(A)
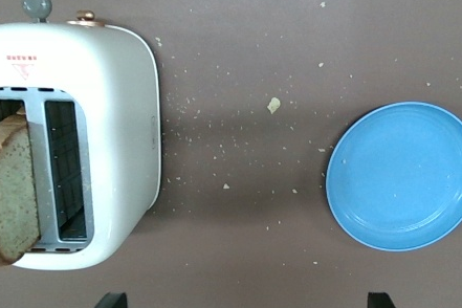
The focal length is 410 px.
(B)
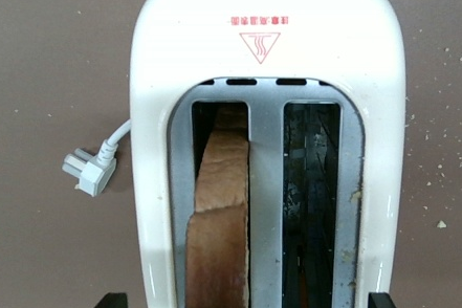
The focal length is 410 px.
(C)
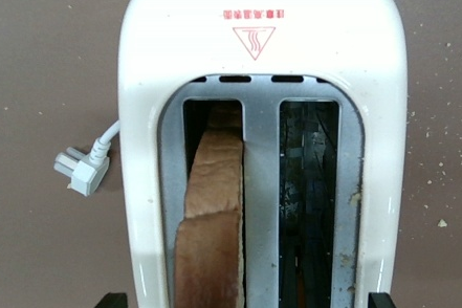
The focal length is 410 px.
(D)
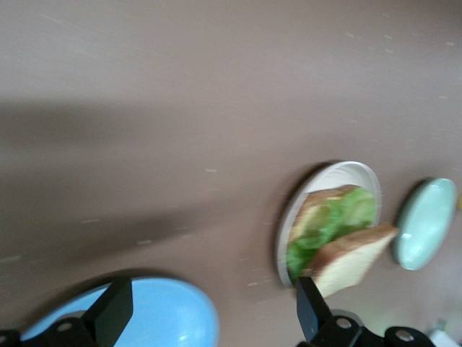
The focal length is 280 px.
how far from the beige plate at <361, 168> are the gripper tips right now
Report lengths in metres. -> 0.31
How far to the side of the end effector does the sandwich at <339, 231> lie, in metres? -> 0.15 right
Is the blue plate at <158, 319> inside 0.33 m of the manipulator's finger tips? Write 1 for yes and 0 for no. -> 1
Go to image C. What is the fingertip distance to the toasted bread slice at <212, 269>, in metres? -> 0.05
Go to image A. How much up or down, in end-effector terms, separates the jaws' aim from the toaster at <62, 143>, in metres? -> 0.05 up
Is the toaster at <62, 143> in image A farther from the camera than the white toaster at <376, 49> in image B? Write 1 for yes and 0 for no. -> 1
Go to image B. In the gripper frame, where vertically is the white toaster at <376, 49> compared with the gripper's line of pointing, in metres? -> 0.10 up
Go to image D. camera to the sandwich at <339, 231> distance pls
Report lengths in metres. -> 0.36
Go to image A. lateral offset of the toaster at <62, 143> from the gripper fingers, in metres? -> 0.19 left
